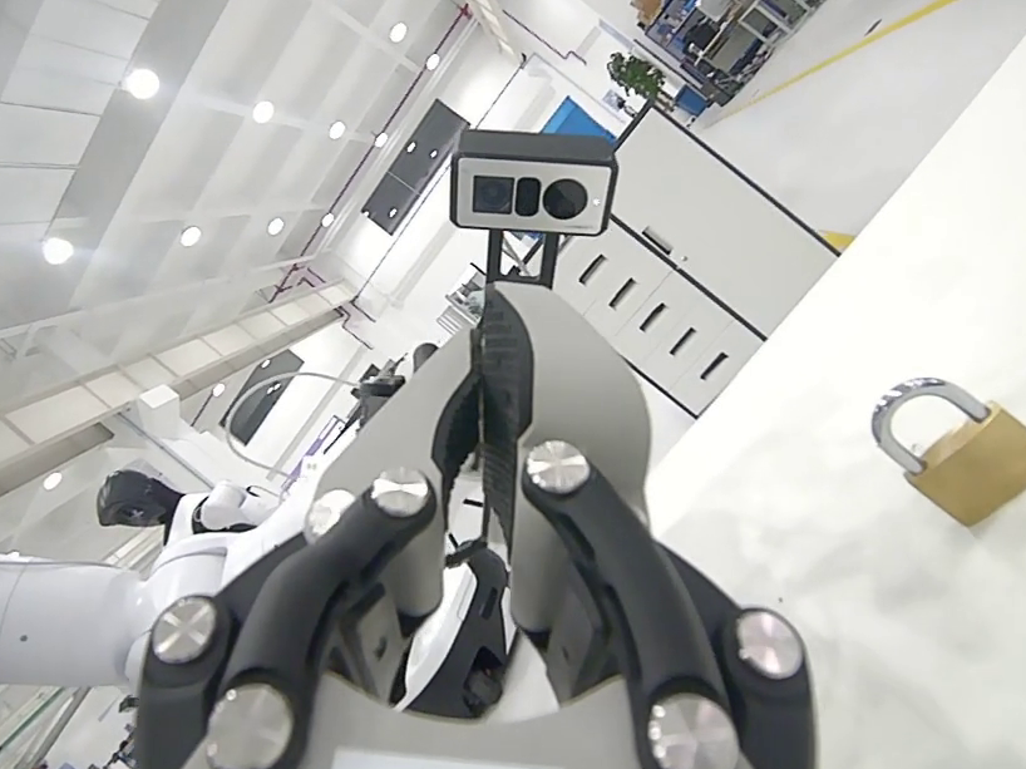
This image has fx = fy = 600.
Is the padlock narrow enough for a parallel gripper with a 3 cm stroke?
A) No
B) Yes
A
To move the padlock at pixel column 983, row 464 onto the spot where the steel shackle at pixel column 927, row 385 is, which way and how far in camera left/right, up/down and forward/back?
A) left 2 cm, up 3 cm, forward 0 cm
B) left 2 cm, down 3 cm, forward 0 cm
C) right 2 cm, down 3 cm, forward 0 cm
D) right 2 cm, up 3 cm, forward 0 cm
A
